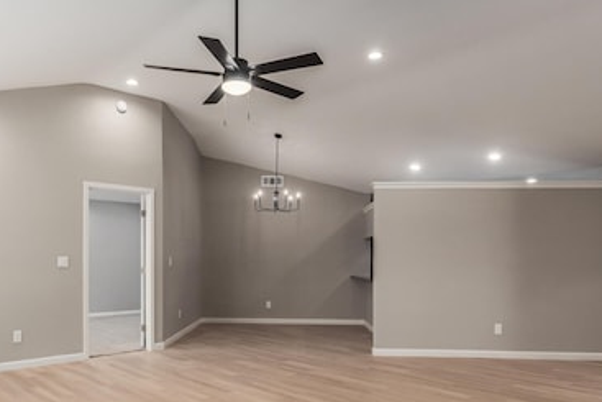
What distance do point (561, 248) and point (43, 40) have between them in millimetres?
5991

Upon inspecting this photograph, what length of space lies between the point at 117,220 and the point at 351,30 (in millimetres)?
7574

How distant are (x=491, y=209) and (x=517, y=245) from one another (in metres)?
0.54

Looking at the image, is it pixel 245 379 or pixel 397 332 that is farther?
pixel 397 332

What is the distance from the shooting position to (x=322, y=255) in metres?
9.29

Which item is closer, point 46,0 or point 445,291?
point 46,0

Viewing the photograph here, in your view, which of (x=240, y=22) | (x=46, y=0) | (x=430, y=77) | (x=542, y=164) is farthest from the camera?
(x=542, y=164)

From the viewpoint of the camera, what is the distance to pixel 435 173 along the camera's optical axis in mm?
8471

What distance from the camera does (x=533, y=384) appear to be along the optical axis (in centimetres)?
459

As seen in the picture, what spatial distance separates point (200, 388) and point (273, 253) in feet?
16.6

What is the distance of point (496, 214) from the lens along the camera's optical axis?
612cm

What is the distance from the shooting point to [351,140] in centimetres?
696

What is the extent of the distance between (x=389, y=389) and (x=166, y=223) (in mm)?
3678

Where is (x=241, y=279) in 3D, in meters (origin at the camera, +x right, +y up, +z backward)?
(-1.15, -1.53, -9.00)

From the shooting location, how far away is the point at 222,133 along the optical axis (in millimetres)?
7590

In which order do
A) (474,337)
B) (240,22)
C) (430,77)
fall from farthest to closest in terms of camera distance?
1. (474,337)
2. (430,77)
3. (240,22)

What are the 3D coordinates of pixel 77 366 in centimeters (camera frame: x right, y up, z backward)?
(-244, -181, -485)

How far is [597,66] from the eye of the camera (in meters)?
4.54

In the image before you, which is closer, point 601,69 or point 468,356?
point 601,69

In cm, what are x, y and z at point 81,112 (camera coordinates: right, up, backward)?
(-258, 102, -553)

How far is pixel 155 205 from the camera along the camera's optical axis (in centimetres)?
613

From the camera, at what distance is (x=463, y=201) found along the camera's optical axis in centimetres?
615

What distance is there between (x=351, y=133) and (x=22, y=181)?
4.12m
